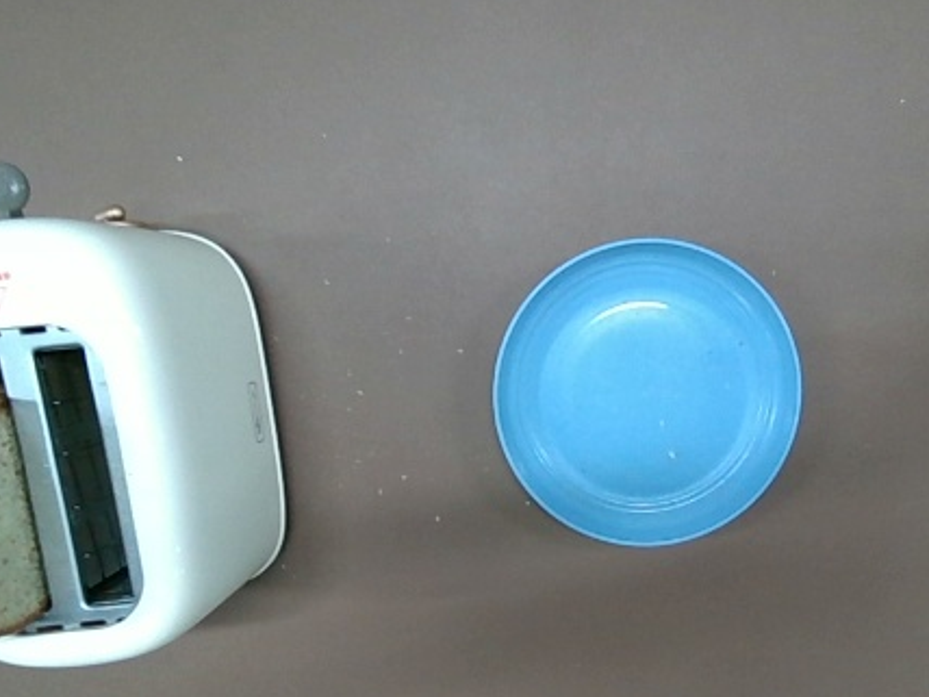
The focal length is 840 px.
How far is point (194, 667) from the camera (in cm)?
59.2
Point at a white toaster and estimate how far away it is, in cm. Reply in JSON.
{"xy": [187, 422], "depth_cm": 42.5}
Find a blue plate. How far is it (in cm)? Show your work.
Pixel: (645, 389)
Endpoints: (493, 393), (802, 393)
Apparent span = 802 - 493 = 309 px
Actual span ≈ 19.9 cm
Depth = focal length × actual span / apparent span = 840 × 19.9 / 309 = 54.1 cm
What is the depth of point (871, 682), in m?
0.602
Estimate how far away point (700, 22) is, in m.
0.526
